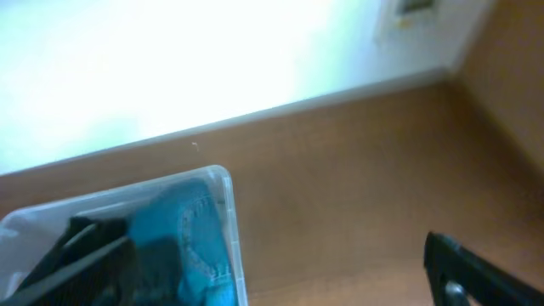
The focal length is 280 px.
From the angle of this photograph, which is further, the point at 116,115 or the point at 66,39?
the point at 116,115

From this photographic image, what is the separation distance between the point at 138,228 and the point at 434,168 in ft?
1.901

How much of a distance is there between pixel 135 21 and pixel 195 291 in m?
0.438

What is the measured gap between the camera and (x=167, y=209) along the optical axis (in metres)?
0.440

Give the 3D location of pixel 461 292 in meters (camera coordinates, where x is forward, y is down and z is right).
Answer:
(0.070, 0.036, 0.049)

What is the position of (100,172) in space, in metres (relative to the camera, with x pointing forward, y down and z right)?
(0.657, 0.048, -0.405)

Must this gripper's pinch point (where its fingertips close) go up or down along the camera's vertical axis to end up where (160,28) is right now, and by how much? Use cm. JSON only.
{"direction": "up", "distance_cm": 25.2}

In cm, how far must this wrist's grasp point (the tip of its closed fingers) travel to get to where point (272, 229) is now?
45.9

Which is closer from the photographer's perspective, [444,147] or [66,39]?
[66,39]

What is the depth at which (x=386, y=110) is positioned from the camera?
67.1 cm

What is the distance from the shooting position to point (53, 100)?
0.548m

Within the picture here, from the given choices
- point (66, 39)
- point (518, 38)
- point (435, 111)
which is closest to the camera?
point (66, 39)

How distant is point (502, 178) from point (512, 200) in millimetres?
46

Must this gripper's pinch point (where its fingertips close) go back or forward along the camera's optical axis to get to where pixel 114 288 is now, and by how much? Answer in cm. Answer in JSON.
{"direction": "back", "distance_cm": 1.8}

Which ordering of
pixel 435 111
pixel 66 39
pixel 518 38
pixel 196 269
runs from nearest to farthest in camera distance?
pixel 196 269, pixel 66 39, pixel 518 38, pixel 435 111

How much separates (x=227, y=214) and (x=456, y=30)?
2.163ft

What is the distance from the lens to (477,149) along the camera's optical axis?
0.588m

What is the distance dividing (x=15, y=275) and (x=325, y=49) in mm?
700

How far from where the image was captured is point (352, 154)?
61.3cm

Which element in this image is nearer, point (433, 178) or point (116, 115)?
point (433, 178)

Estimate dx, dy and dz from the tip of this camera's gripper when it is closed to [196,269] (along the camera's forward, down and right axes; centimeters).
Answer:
(29.6, 13.2, -10.3)

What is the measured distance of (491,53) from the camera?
599 mm

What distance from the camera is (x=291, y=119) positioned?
2.250 feet

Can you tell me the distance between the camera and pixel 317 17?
1.741ft

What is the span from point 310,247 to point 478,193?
0.347m

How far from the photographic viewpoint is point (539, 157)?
1.804ft

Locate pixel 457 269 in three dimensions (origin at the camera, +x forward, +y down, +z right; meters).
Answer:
(0.071, 0.031, 0.049)
